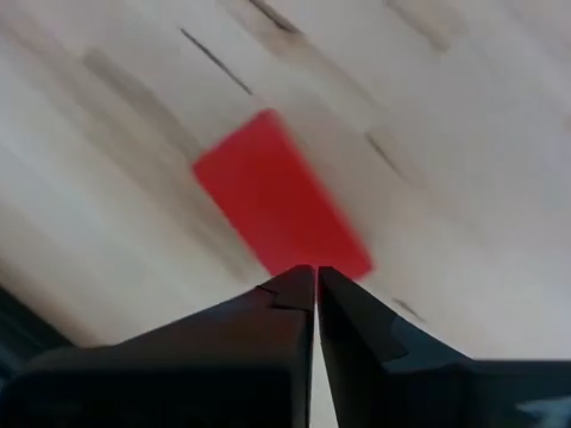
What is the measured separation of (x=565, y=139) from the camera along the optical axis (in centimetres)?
11.9

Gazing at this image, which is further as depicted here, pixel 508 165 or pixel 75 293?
pixel 75 293

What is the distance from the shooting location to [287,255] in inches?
5.08

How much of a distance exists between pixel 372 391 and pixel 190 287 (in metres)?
0.102

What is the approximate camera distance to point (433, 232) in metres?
0.132

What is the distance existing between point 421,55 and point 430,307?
0.282ft

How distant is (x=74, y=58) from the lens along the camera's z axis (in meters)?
0.128

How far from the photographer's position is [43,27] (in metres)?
0.126

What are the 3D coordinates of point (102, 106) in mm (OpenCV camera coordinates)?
(-63, -37, 132)

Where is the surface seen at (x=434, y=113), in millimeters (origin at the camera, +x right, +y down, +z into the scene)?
(47, -31, 121)

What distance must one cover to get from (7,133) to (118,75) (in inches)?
1.96

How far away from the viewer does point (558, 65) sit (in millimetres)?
114

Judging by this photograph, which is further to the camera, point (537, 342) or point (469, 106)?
point (537, 342)

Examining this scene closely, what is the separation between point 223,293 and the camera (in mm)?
148

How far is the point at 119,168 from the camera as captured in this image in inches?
5.41

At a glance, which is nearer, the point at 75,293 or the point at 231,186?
the point at 231,186

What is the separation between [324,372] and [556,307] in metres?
0.087

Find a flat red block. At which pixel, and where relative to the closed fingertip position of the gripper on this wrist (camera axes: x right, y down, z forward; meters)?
(282, 214), offset (-0.010, -0.020, 0.015)
